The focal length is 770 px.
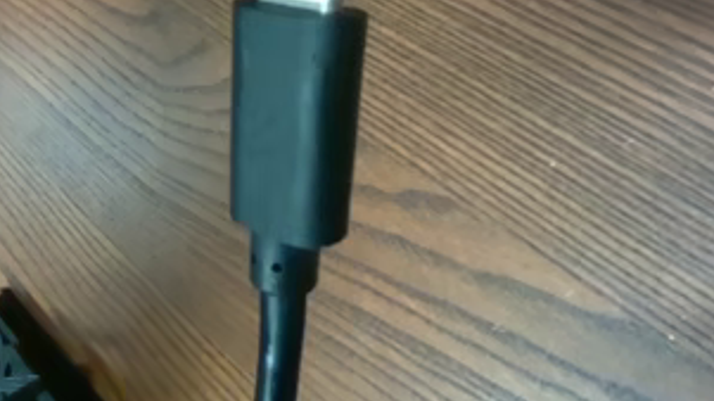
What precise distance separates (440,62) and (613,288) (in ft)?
0.318

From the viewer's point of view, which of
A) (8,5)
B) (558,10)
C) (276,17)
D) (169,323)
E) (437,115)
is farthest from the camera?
(8,5)

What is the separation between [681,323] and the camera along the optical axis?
0.770ft

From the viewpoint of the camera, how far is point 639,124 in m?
0.242

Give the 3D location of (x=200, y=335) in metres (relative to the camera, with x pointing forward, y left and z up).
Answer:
(0.359, 0.075, -0.065)

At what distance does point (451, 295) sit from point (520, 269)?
0.028m

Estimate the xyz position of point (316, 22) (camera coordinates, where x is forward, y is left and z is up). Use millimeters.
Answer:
(75, 4, 17)

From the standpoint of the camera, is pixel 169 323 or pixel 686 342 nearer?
pixel 686 342

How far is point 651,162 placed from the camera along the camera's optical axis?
24.0cm

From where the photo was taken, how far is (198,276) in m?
0.359

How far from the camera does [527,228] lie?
262 millimetres

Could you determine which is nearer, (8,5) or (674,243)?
(674,243)

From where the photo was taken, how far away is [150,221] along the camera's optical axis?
0.378 m

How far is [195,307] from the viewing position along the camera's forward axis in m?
0.359

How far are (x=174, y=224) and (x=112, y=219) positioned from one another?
5.1 cm

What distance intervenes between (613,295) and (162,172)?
0.219 metres

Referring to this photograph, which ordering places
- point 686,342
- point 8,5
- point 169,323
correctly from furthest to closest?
point 8,5 → point 169,323 → point 686,342

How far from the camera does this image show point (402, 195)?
0.291 m

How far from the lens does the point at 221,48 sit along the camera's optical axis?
0.344m

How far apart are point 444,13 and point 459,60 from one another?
0.058ft

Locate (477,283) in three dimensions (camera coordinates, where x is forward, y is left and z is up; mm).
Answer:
(273, -41, -29)

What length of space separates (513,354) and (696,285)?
0.062m
